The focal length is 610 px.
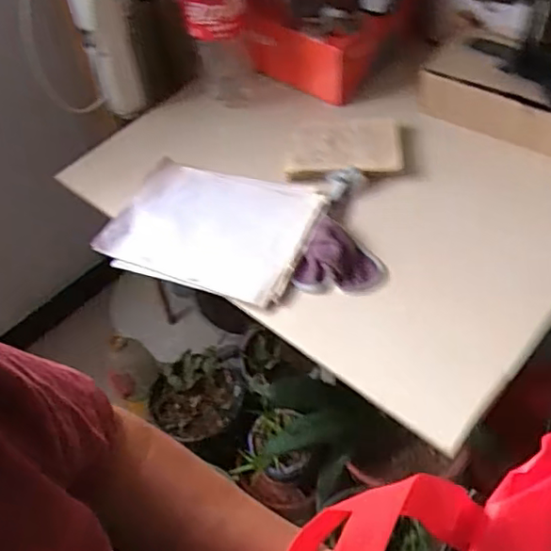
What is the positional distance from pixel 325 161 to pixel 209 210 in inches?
7.96

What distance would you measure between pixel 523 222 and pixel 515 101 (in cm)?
19.8

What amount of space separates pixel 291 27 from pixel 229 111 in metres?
0.18

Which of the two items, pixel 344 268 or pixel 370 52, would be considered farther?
pixel 370 52

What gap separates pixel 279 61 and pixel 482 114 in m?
0.42

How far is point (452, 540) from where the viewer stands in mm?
375

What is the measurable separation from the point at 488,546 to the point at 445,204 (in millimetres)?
658

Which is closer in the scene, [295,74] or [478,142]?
[478,142]

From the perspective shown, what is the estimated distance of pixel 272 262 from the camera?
35.08 inches

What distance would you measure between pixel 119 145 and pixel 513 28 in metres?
0.71

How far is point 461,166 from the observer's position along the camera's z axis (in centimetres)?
98.1

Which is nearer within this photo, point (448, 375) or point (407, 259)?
point (448, 375)

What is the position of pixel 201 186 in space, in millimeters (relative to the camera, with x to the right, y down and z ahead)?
(-120, -142, 982)

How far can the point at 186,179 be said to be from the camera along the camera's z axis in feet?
3.24

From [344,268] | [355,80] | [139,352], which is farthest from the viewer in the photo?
[139,352]

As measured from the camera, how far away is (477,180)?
3.165ft

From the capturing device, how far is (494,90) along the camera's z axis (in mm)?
969

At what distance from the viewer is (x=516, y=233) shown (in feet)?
2.96

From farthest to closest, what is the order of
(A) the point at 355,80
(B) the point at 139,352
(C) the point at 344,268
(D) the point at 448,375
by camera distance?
1. (B) the point at 139,352
2. (A) the point at 355,80
3. (C) the point at 344,268
4. (D) the point at 448,375

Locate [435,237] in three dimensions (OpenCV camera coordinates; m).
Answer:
(0.242, -0.057, 0.917)

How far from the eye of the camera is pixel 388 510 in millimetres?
347

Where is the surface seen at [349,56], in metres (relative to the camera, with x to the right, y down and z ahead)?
(0.132, -0.386, 1.077)

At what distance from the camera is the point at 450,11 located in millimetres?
1069
